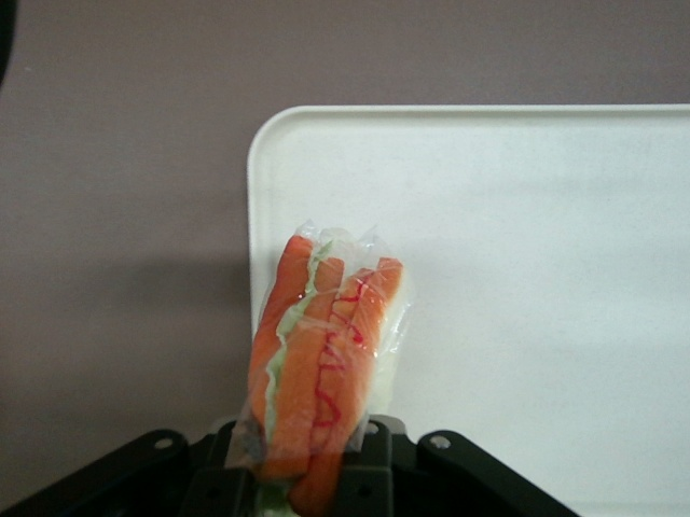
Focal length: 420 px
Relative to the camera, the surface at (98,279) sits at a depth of 10.3 in.
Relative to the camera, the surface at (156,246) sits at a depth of 10.1 in.
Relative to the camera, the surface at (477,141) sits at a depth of 9.5 in.
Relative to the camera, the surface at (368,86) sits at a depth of 9.6 in.
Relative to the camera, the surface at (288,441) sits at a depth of 4.0 in.
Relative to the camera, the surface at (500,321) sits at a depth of 10.0 in.
